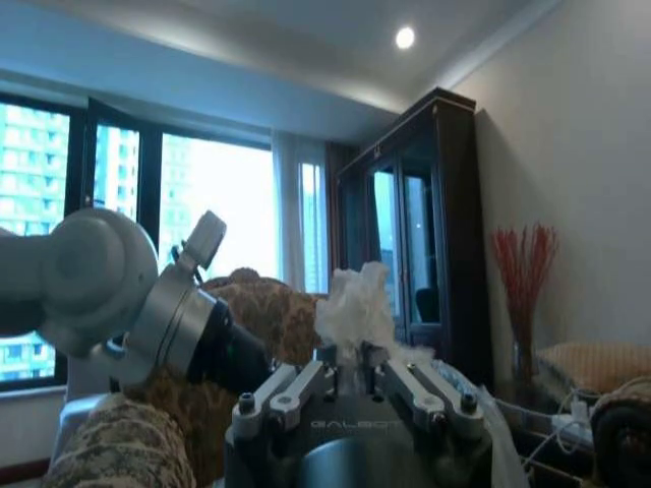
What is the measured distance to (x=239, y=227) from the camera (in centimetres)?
368.2

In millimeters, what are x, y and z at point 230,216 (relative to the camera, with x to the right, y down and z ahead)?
(-1068, -271, 3592)

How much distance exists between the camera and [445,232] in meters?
2.36

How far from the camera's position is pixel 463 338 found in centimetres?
233.5

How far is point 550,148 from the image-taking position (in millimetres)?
2127

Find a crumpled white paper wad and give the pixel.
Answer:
[356, 304]

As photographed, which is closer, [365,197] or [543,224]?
[543,224]

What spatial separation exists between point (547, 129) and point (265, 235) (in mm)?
2752

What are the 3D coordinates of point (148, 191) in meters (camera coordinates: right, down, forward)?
(-1.784, -0.426, 3.248)

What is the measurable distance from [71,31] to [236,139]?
5.673 feet

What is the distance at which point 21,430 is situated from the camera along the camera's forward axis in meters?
2.56

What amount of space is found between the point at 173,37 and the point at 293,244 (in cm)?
194.0

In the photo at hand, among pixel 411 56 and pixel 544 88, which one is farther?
pixel 411 56

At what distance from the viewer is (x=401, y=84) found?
10.637 feet

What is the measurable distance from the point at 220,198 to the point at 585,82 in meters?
3.20

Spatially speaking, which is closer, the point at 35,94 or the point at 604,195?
the point at 604,195

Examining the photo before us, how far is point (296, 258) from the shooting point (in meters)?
3.76

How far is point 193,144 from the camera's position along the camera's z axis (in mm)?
3543
